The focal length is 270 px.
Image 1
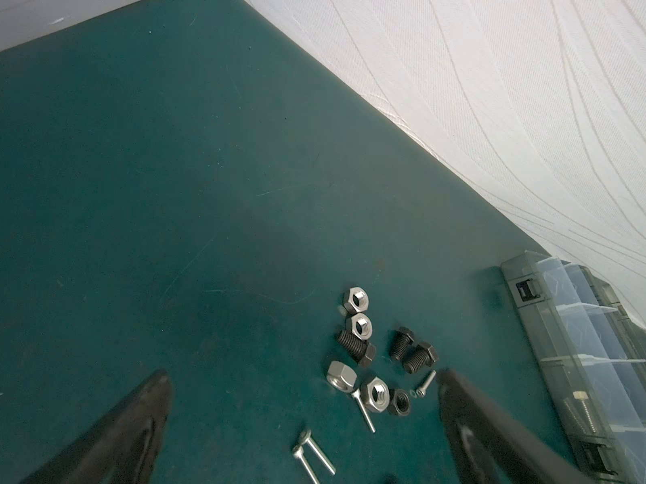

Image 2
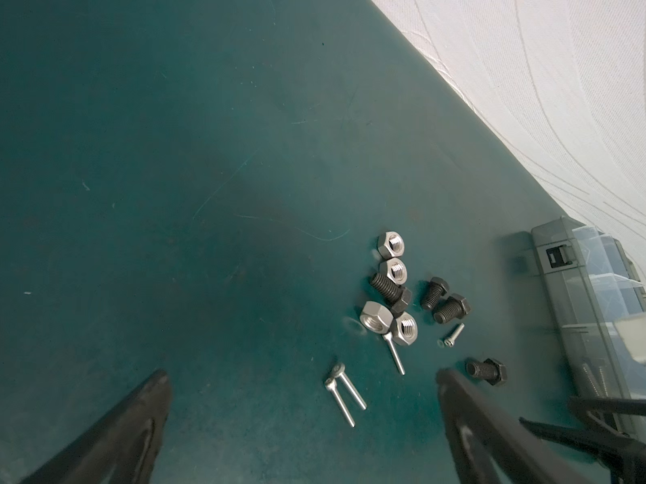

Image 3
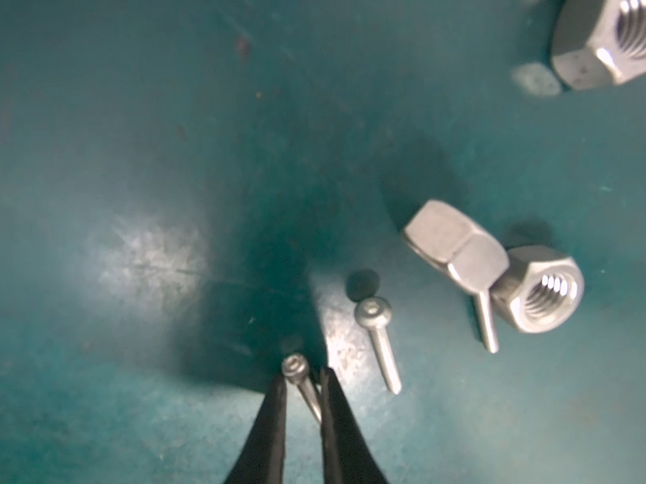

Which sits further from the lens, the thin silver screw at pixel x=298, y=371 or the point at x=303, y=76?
The thin silver screw at pixel x=298, y=371

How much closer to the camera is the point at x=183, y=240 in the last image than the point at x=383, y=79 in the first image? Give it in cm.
40.9 centimeters

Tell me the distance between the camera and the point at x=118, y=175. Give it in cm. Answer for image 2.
About 16.7 centimeters

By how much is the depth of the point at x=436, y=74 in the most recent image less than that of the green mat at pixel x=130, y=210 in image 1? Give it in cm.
14.2 centimeters

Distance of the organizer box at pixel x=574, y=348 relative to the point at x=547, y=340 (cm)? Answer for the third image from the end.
About 2.9 centimeters

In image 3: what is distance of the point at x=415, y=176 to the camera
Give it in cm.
About 7.9 centimeters

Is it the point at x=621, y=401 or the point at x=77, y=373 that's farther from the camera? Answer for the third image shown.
The point at x=621, y=401

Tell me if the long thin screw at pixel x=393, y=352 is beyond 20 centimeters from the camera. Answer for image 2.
Yes

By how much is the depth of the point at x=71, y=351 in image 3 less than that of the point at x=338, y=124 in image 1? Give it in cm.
34.2 centimeters

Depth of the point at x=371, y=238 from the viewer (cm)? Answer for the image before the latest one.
About 27.1 centimeters

